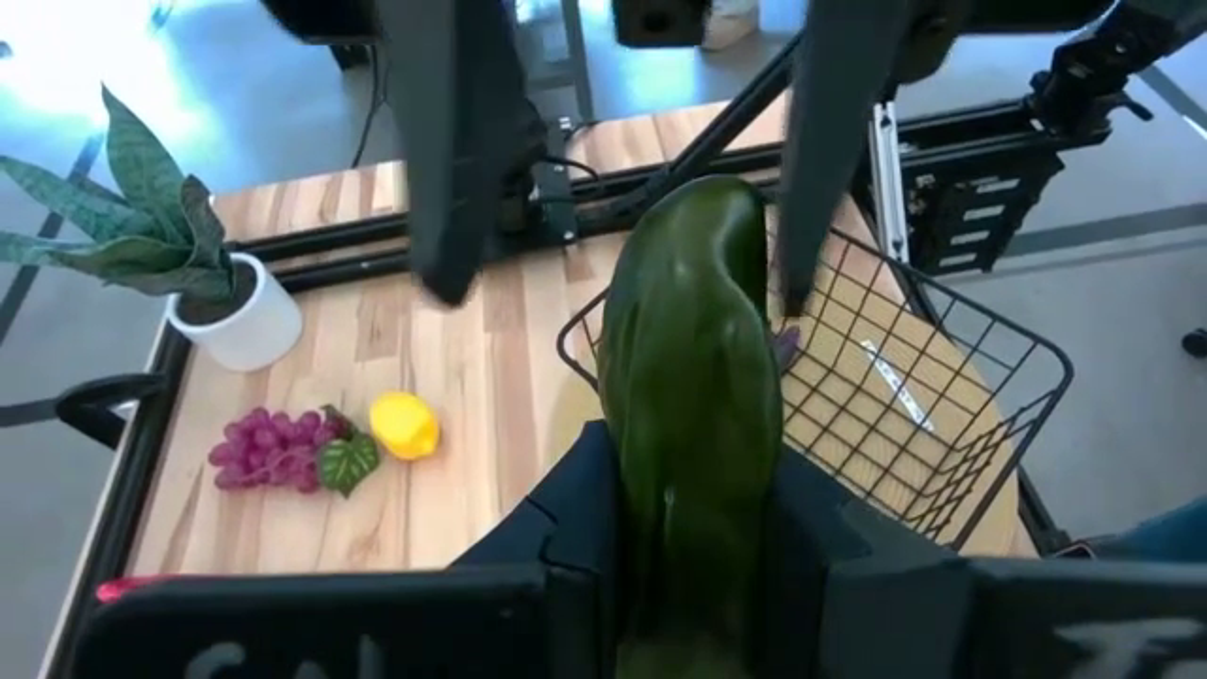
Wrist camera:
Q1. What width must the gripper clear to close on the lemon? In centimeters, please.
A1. 6 centimetres

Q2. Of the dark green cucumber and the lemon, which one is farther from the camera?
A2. The lemon

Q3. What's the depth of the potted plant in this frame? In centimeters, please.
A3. 51 centimetres

